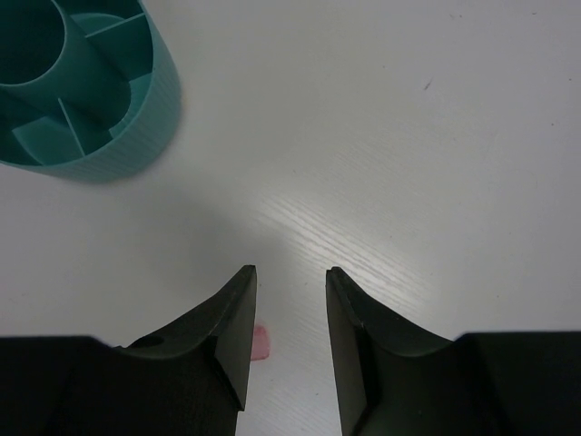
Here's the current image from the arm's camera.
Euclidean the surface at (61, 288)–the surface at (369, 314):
12.5 inches
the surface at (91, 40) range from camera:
9.2 inches
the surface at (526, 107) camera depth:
13.5 inches
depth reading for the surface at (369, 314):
3.6 inches
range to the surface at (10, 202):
12.3 inches
